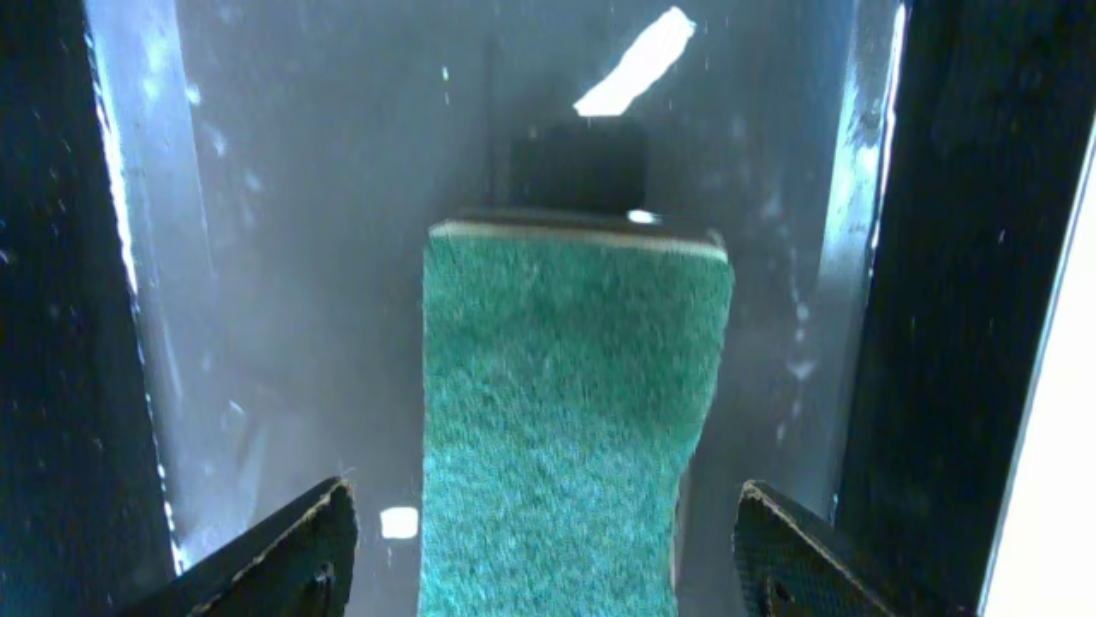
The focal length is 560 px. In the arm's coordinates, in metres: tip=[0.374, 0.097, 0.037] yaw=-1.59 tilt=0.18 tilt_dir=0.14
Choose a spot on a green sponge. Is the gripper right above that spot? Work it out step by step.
Green sponge: pixel (576, 316)
Spot straight below the gripper: (544, 471)
Gap right in the picture: about 0.005 m
Gap up in the picture: about 0.031 m
Picture right, in the arm's axes = (cos(yaw), sin(yaw)) = (cos(-1.59), sin(-1.59)) = (-0.019, -1.000)
Picture up, in the arm's axes = (-sin(yaw), cos(yaw)) = (1.000, -0.019)
Move = gap right * picture right + gap up * picture up = 0.005 * (-0.019, -1.000) + 0.031 * (1.000, -0.019) = (0.031, -0.006) m
Goal = tip + move = (0.374, 0.097) + (0.031, -0.006) = (0.405, 0.091) m
Length of the move = sqrt(0.031^2 + (-0.006)^2) = 0.032 m
Lined up (within 0.02 m)? 0.032 >= 0.02, so no
